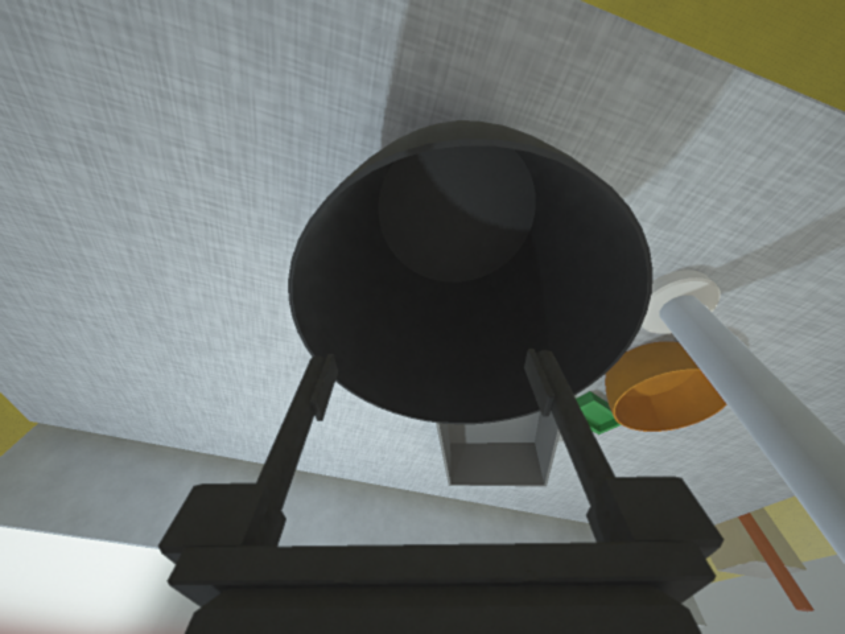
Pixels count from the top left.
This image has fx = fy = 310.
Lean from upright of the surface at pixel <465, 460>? roughly 0 degrees
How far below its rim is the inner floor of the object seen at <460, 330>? roughly 0.190 m
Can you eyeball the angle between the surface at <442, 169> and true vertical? roughly 90 degrees
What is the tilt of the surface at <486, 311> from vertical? roughly 9 degrees
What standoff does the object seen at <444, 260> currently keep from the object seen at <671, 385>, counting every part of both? roughly 0.228 m
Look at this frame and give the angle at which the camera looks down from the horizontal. roughly 50 degrees
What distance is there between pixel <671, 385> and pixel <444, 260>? roughly 0.437 m
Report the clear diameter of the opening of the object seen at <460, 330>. roughly 0.220 m
